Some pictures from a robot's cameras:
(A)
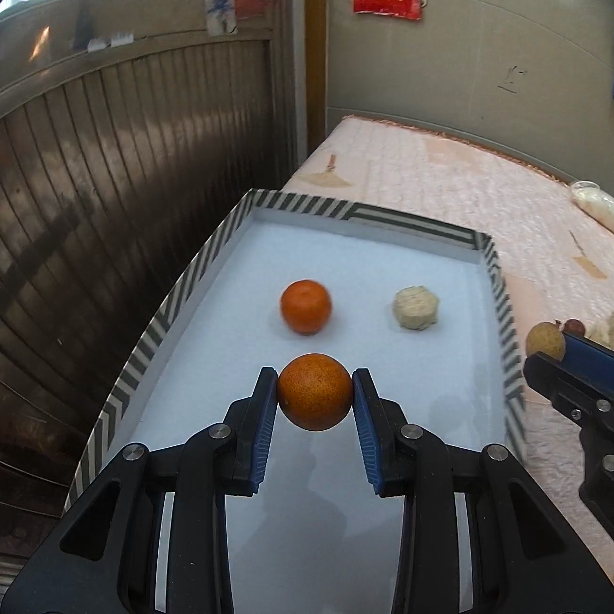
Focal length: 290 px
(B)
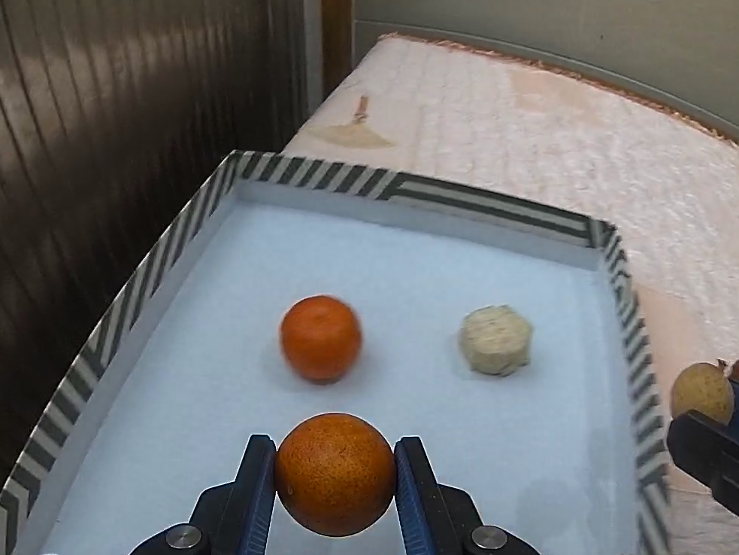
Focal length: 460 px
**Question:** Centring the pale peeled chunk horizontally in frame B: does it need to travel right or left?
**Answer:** Left.

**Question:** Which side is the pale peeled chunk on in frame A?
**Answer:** Right.

